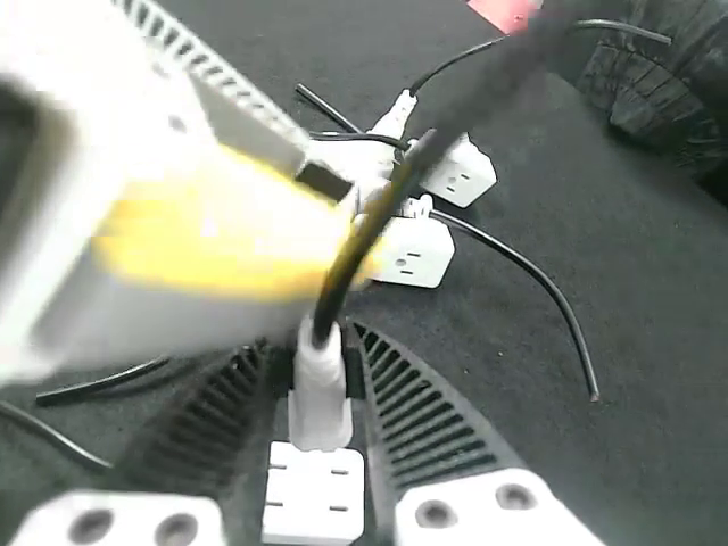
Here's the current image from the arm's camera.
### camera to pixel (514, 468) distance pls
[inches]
~3.3 in

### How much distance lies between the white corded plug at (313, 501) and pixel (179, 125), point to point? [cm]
~15.5 cm

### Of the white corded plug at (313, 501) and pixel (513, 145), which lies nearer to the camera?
the white corded plug at (313, 501)

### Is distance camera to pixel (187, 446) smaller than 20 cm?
yes

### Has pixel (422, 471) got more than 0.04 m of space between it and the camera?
yes

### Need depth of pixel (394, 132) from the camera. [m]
~0.282 m

